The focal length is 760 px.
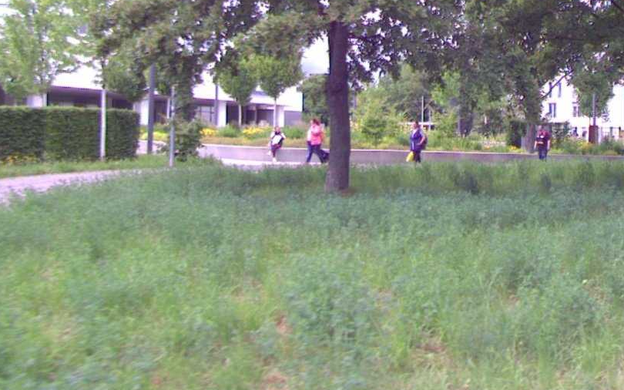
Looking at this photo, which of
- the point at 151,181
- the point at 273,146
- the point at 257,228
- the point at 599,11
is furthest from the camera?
the point at 273,146

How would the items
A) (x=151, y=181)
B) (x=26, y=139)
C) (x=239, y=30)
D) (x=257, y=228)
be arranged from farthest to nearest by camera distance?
1. (x=26, y=139)
2. (x=151, y=181)
3. (x=239, y=30)
4. (x=257, y=228)

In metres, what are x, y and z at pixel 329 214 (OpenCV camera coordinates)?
(0.19, 0.19, 7.86)

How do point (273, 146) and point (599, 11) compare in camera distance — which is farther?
point (273, 146)

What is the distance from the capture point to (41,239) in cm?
756

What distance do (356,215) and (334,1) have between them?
2.48m

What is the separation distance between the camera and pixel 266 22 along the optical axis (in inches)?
337

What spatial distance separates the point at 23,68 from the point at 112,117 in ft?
15.6

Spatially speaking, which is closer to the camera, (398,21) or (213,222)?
(213,222)

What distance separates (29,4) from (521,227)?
23.3 metres

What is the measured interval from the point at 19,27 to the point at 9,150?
657 centimetres

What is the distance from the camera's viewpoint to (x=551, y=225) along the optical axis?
820cm

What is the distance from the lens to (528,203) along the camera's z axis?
8.75m

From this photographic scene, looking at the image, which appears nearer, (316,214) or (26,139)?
(316,214)

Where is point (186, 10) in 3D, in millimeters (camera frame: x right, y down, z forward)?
(-1574, -2259, 9777)

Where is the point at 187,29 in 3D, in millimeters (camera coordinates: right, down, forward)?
(-1535, -1993, 9654)

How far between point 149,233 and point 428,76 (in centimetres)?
901

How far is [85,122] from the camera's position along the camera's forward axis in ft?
77.8

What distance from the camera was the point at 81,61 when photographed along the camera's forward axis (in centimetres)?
2328

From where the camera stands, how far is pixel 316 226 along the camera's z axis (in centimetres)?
783

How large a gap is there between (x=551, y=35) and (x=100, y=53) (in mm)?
8594

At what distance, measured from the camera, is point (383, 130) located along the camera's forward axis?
30428mm

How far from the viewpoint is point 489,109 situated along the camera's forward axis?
10.8m
